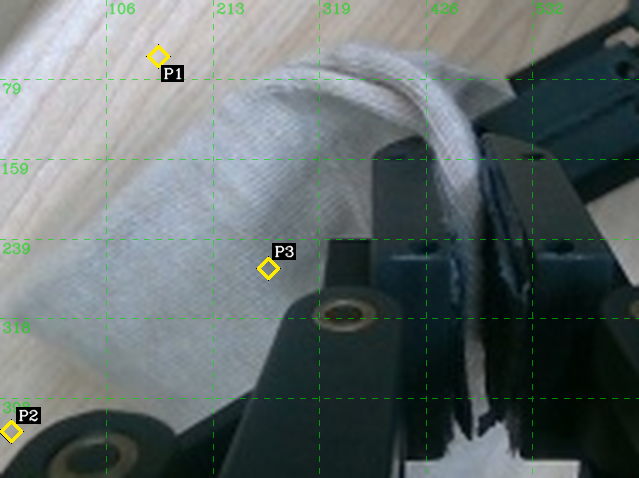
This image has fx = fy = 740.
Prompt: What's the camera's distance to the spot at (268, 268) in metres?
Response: approximately 0.127 m

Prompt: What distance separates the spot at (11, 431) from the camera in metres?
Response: approximately 0.140 m

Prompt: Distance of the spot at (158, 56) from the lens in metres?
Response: approximately 0.149 m

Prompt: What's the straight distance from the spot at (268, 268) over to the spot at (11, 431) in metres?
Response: approximately 0.056 m

